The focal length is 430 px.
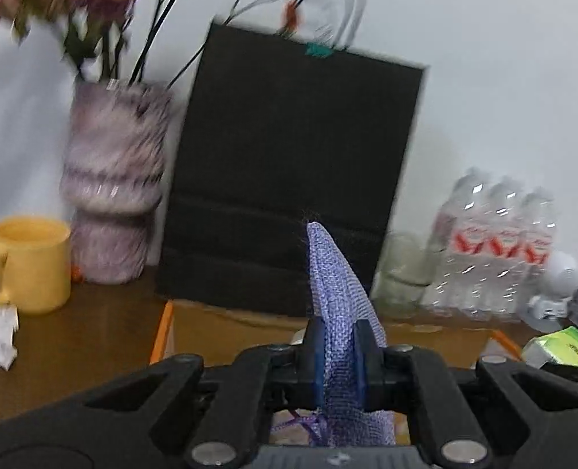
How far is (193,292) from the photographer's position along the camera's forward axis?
1.607 feet

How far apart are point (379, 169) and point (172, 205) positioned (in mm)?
234

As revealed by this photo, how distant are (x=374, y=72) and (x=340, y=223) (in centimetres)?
17.4

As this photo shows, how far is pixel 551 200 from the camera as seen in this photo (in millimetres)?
569

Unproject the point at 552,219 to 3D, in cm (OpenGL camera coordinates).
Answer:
(40.6, 2.2, -57.3)

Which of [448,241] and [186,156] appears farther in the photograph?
[448,241]

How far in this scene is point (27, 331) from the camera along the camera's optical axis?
1.183 feet

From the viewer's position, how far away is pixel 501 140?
0.575 metres

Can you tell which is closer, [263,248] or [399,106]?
[399,106]

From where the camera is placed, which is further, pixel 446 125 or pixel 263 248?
pixel 446 125

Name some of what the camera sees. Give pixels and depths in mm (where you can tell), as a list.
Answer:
- purple woven pouch [340, 298]
- yellow mug [25, 264]: 371 mm
- open cardboard box [228, 332]: 361 mm

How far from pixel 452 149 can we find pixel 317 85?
24.7 cm

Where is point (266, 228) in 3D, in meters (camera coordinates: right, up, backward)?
(-0.026, 0.007, -0.479)

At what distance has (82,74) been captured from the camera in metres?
0.418

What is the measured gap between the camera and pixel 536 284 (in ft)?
1.981

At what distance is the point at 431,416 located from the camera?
2.69 inches

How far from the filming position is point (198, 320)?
0.353 meters

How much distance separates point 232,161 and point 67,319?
248mm
